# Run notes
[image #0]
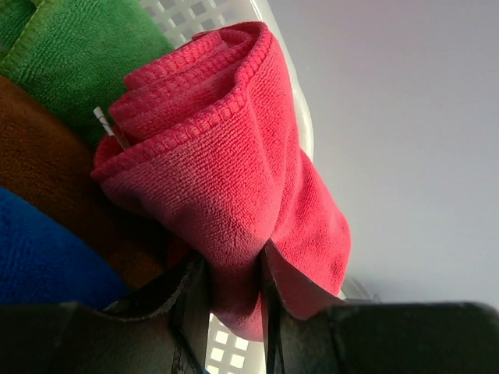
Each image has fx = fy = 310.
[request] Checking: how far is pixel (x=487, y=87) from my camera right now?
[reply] That's 20.8 centimeters.
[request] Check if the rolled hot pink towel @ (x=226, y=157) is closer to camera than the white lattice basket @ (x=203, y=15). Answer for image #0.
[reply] Yep
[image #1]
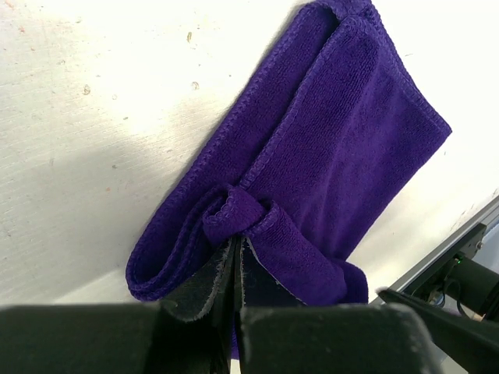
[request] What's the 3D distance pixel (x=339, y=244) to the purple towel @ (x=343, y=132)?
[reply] roughly 9.1 centimeters
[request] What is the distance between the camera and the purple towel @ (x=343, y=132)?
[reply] It's about 17.3 centimeters away.
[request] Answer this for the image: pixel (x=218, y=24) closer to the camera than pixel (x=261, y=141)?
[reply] Yep
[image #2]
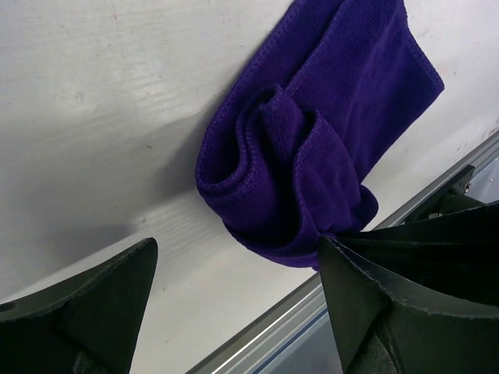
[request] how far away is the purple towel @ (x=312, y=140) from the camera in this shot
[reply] 15.6 centimeters or so.
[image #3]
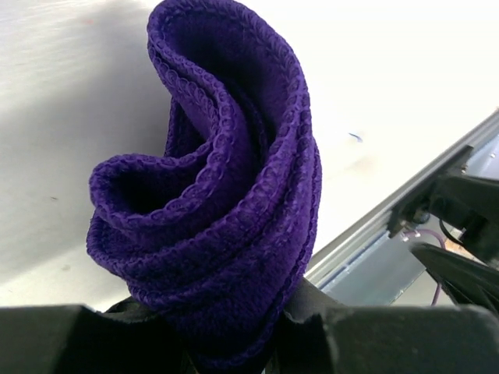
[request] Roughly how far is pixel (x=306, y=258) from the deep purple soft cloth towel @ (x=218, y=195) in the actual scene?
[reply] roughly 3.4 centimeters
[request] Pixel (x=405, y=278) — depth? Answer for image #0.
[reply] It's about 60.1 centimeters away.
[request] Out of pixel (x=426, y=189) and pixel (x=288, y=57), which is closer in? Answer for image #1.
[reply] Should be pixel (x=288, y=57).
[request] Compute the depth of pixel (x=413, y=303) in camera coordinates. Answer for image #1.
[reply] Somewhere near 18.8 centimeters.
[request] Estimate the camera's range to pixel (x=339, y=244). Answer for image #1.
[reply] Estimated at 22.5 centimeters.
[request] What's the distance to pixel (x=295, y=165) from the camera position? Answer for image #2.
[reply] 15.0 centimeters from the camera.
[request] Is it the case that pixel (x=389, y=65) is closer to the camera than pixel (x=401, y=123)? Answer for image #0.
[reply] Yep
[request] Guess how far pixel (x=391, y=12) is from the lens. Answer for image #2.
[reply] Somewhere near 18.1 centimeters.
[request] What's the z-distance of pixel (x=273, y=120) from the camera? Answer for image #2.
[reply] Its depth is about 14.6 centimeters.
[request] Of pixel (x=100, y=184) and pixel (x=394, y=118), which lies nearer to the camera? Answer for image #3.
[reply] Pixel (x=100, y=184), I think.
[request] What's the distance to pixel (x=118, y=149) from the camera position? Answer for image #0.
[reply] Pixel (x=118, y=149) sits about 11.1 centimeters away.
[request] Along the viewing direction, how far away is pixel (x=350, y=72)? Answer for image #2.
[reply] Close to 18.5 centimeters.
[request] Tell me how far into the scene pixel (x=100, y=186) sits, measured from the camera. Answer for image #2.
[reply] About 13.5 centimeters from the camera.
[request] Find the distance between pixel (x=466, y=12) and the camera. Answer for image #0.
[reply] About 17.3 centimeters.
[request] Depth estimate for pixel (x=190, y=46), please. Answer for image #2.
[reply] Depth: 13.3 centimeters.
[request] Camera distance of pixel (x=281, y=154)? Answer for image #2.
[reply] 15.0 centimeters.
